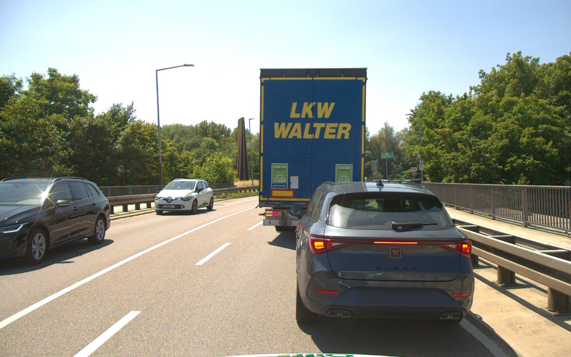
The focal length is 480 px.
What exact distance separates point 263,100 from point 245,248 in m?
3.49

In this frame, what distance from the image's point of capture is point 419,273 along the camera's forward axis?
13.5 feet

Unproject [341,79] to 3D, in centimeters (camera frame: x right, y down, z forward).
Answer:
(122, -218, 1144)

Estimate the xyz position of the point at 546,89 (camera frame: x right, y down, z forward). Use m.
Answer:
(34.22, -10.96, 64.02)

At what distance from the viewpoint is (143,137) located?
1346 inches

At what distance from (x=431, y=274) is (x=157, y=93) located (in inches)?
1209

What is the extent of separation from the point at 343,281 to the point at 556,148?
5380cm

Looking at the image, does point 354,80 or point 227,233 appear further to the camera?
point 227,233

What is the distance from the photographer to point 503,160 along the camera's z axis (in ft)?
142

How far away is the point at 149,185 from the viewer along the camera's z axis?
1352 inches

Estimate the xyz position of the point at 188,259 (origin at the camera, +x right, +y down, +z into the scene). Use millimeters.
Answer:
(-1903, 1499, 9030)

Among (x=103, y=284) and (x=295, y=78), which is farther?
(x=295, y=78)

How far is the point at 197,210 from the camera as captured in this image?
2093 cm

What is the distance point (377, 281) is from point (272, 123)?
311 inches

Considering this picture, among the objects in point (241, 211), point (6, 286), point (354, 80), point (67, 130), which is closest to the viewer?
point (6, 286)

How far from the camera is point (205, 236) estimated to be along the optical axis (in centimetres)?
1269

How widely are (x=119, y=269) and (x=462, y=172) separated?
1531 inches

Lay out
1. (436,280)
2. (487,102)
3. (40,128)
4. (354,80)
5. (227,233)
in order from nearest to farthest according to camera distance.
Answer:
(436,280) → (354,80) → (227,233) → (40,128) → (487,102)

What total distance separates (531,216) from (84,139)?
2622 centimetres

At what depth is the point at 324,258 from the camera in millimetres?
4323

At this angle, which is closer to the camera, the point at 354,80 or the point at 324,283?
the point at 324,283

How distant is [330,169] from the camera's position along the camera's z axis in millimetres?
11440

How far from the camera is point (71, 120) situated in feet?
109
